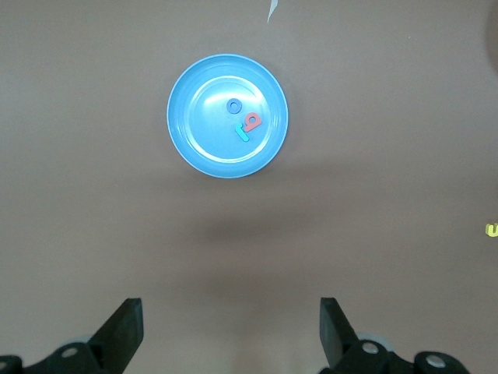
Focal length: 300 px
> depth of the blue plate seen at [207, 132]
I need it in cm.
51.8 cm.
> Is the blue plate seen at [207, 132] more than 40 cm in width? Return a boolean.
False
